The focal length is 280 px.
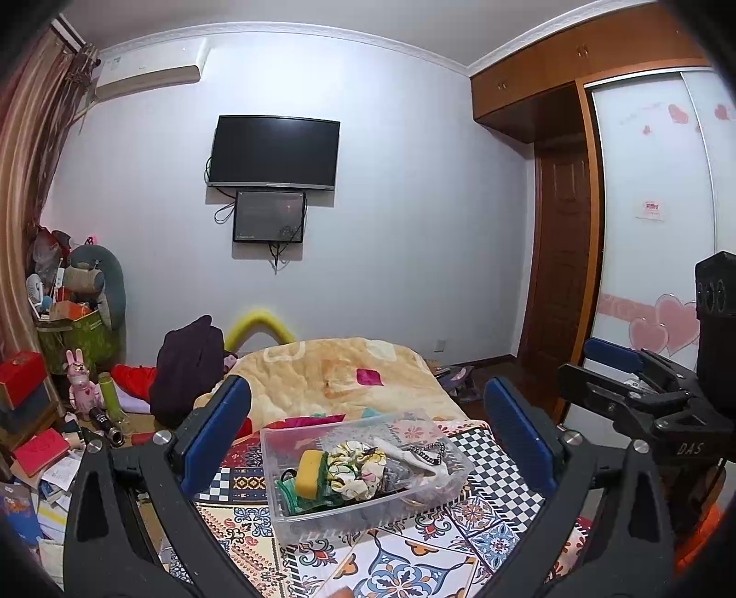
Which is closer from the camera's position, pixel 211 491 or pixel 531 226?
pixel 211 491

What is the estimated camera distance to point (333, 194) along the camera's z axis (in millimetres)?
1600

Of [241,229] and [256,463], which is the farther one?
[241,229]

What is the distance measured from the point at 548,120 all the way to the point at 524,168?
2.023 feet

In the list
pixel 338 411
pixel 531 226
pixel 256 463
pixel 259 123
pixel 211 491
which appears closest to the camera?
pixel 211 491

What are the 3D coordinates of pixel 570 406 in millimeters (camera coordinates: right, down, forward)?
(1123, 611, 1191)

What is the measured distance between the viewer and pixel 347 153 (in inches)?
61.96

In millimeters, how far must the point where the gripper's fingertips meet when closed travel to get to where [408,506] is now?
269

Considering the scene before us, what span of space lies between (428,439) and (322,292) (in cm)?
137.3

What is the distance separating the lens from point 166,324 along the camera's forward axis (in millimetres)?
1387

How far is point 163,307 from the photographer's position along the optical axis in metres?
1.367

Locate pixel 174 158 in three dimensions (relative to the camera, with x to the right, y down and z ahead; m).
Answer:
(-1.144, -0.817, 1.222)

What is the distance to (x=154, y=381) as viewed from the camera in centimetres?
69.9

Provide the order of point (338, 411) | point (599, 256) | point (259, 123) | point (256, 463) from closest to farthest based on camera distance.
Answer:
point (256, 463)
point (338, 411)
point (599, 256)
point (259, 123)

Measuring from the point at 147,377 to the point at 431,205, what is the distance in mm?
1875

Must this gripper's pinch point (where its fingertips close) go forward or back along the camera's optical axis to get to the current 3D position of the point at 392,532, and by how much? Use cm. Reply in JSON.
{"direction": "forward", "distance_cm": 13.5}

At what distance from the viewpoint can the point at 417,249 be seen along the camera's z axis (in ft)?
6.074

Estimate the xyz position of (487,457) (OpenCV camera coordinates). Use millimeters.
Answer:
(205, 276, 399)

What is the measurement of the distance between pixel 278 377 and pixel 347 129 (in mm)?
1481

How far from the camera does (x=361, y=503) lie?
0.245 m

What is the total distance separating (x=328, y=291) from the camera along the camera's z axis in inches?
67.18

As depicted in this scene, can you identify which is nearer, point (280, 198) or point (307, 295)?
point (280, 198)

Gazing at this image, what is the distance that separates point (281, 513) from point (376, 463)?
12.9 centimetres

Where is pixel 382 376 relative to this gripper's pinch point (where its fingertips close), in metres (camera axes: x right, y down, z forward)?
(0.048, 0.235, 0.804)

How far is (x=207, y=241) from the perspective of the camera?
1.404 metres

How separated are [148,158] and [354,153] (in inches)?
51.60

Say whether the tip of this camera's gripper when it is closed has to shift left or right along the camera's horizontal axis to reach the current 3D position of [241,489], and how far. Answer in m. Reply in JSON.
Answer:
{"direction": "left", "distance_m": 0.183}
